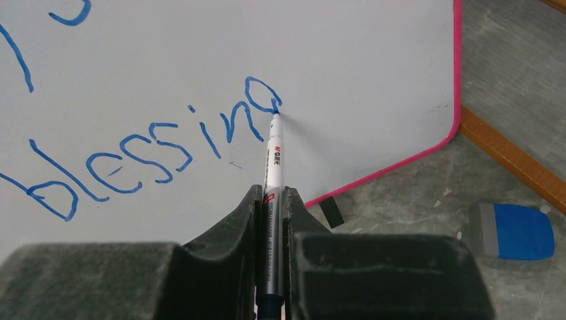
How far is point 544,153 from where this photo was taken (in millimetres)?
259

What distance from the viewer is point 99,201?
21.4cm

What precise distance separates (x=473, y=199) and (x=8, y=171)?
1.177 ft

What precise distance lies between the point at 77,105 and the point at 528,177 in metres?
0.335

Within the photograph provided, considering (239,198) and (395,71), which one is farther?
(239,198)

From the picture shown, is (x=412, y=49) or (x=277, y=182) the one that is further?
(x=412, y=49)

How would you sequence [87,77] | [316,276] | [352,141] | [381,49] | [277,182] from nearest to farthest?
1. [316,276]
2. [277,182]
3. [87,77]
4. [381,49]
5. [352,141]

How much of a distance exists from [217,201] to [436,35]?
0.655 feet

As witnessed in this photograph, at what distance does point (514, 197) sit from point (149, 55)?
1.009 feet

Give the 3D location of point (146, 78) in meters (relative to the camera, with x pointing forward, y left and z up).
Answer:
(0.176, 0.087, 0.049)

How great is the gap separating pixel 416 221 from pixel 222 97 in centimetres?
19.7

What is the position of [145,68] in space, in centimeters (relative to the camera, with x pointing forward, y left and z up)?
(17.3, 8.6, 5.4)

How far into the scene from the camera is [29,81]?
16.6 centimetres

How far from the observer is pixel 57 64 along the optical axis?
164mm

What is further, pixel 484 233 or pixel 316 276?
pixel 484 233

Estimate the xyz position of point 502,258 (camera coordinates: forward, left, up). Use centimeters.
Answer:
(22.9, -17.2, -8.0)

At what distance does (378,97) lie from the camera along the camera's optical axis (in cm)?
21.0

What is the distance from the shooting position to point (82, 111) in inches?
7.06

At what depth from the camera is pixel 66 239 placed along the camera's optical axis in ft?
0.740

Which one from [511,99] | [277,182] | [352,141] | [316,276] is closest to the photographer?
[316,276]

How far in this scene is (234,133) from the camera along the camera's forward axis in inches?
8.08

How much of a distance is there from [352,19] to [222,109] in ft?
0.330

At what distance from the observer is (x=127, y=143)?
0.195 metres
